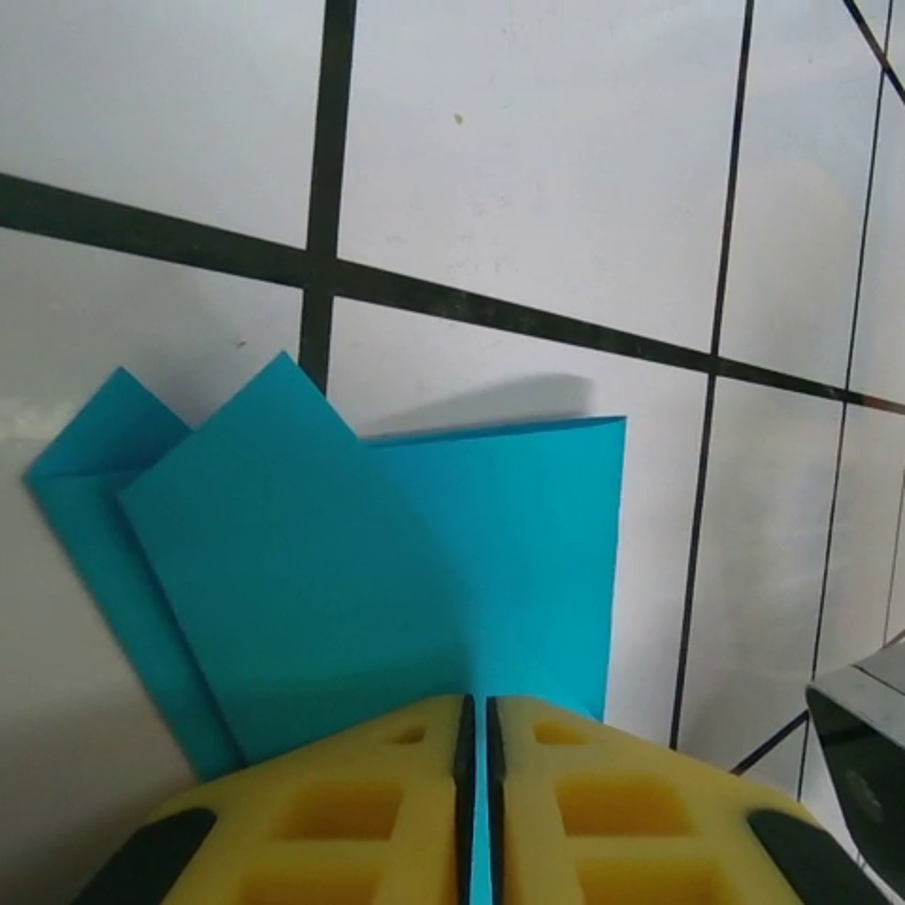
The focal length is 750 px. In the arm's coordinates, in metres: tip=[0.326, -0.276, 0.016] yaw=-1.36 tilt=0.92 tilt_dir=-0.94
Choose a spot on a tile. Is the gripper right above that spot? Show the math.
Tile: at (545, 174)
Where the gripper would land: (433, 709)
Offset right in the image ≈ 0.022 m
Offset up in the image ≈ 0.072 m
Image right, in the arm's axes = (cos(yaw), sin(yaw)) = (cos(-1.36), sin(-1.36)) = (0.209, -0.978)
Image up, in the arm's axes = (-sin(yaw), cos(yaw)) = (0.978, 0.209)
Move = offset right × image right + offset up × image up = 0.022 × (0.209, -0.978) + 0.072 × (0.978, 0.209) = (0.075, -0.006) m
New position = tip + move = (0.326, -0.276) + (0.075, -0.006) = (0.401, -0.282) m
Distance to move = √(0.075² + (-0.006)²) = 0.075 m
Lined up (within 0.02 m)? 0.075 ≥ 0.02, so no
